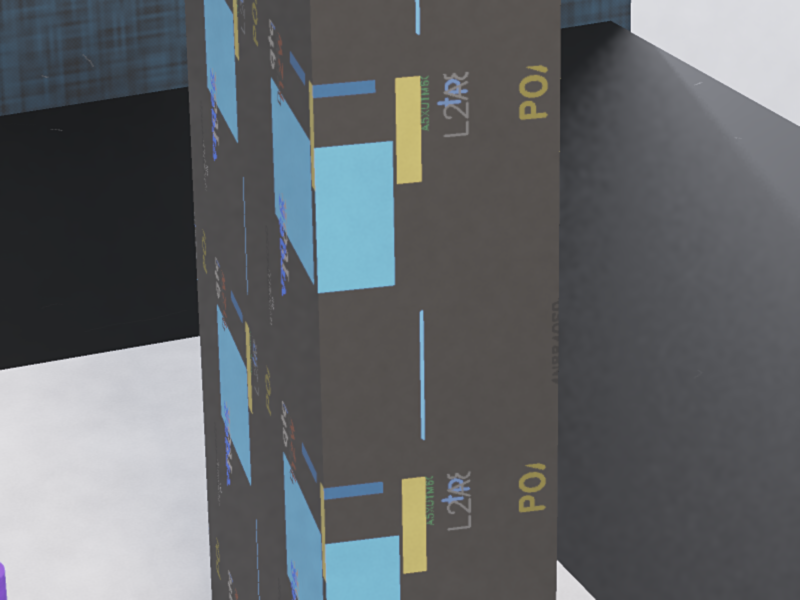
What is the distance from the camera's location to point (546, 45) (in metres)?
0.658

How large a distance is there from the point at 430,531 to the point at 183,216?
539 millimetres

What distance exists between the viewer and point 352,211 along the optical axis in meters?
0.662

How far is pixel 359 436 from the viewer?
0.684 metres

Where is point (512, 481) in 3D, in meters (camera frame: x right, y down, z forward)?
(0.027, 0.043, 0.698)

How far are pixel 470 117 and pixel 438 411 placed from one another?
0.239ft

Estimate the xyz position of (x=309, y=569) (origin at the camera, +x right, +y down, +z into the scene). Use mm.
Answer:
(-22, 66, 719)

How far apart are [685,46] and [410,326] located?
2625mm

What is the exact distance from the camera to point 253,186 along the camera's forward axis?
74.4 cm

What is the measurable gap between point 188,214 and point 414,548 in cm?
54.0

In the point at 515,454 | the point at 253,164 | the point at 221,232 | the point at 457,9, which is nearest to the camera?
the point at 457,9

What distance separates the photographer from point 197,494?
0.980 metres

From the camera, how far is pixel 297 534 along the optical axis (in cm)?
73.2

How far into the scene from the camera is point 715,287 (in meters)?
1.141

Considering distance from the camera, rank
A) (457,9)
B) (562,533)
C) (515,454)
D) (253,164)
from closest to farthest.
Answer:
(457,9) → (515,454) → (253,164) → (562,533)

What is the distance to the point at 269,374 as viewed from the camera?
750mm

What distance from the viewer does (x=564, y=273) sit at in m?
1.157

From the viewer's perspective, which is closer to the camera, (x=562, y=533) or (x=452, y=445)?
(x=452, y=445)

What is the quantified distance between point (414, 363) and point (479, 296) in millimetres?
22

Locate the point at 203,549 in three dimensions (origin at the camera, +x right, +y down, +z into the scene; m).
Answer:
(-0.064, 0.081, 0.943)

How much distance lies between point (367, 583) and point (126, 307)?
1.468 feet

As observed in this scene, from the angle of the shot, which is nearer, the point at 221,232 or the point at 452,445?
the point at 452,445

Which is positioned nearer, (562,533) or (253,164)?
(253,164)
